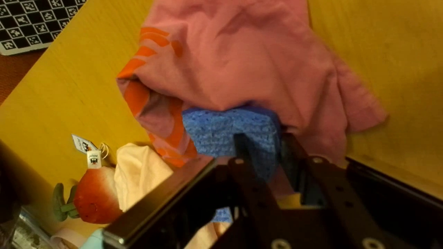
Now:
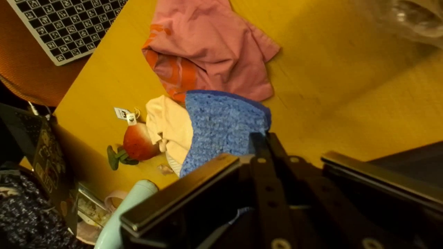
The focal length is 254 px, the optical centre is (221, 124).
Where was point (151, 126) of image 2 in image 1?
[120, 182]
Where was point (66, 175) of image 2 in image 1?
[0, 201]
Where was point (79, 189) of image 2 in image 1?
[19, 215]
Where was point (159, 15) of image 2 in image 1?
[160, 11]
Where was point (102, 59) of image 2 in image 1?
[60, 64]
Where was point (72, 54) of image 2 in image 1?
[29, 43]
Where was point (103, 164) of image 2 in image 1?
[52, 196]
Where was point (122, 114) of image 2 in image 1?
[83, 147]
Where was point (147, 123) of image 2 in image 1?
[116, 176]
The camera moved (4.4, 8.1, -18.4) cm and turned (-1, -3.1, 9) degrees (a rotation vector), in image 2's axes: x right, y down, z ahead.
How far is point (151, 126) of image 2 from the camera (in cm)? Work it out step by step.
Match in image 1: (120, 182)
Lens distortion: small
Without the rotation = (120, 182) rotated by (1, 3.1, -9) degrees = (146, 190)
Disparity in y = 190 - 126 = 64 px
Pixels from centre = 190 - 124 = 66 px
Depth = (focal length * move down - pixels from centre * move ahead) / disparity = (254 * 8.1 - 66 * (-18.4)) / 64 = (2057.4 - (-1214.4)) / 64 = 3271.8 / 64 = 51.1 cm
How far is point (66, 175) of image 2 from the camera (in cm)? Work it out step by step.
Match in image 1: (0, 201)
Lens distortion: small
Without the rotation = (0, 201) rotated by (1, 3.1, -9) degrees = (38, 224)
Disparity in y = 224 - 175 = 49 px
Pixels from centre = 224 - 124 = 100 px
Depth = (focal length * move down - pixels from centre * move ahead) / disparity = (254 * 8.1 - 100 * (-18.4)) / 49 = (2057.4 - (-1840)) / 49 = 3897.4 / 49 = 79.5 cm
